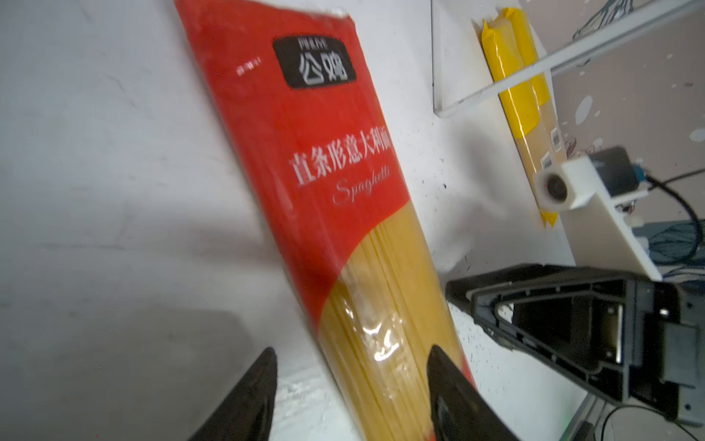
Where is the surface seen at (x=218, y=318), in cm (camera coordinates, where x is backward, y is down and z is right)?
(-9.8, 3.8, -5.2)

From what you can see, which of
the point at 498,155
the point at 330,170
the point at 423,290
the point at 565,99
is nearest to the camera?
the point at 330,170

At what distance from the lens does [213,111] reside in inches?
4.21

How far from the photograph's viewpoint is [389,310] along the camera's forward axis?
0.388ft

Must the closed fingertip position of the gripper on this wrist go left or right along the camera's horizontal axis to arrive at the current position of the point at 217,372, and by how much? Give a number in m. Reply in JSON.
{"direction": "left", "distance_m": 0.051}

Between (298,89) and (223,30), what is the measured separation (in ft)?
0.103

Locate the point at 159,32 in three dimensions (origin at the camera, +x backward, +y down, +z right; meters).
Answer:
(-0.098, -0.067, -0.076)

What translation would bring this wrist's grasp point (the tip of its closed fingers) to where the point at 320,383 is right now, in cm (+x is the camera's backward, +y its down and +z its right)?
(-2.8, 2.6, -1.4)

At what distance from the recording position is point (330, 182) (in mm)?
106

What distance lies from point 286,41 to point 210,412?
0.452ft

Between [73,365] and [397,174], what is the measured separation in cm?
13.9

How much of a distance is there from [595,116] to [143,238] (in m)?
0.878

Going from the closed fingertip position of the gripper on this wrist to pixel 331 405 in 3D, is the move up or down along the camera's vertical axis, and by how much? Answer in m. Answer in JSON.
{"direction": "down", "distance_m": 0.038}

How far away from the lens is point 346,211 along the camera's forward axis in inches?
4.32

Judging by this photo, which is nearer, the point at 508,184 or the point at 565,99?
the point at 508,184

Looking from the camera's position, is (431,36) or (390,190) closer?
(390,190)

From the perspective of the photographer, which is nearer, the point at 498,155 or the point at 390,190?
the point at 390,190

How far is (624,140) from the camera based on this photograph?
559 mm

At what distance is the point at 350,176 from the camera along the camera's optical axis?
0.112 meters

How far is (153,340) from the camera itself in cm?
8.5

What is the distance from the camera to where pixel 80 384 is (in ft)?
0.240

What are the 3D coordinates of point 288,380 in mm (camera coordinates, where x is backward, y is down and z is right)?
(-112, 70, -28)

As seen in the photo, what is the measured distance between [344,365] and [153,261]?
8.6 centimetres

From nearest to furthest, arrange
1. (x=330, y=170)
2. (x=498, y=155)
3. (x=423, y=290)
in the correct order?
(x=330, y=170), (x=423, y=290), (x=498, y=155)

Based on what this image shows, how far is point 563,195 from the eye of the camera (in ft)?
0.581

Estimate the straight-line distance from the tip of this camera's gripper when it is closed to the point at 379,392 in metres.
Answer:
0.034

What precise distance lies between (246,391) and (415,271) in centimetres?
9.0
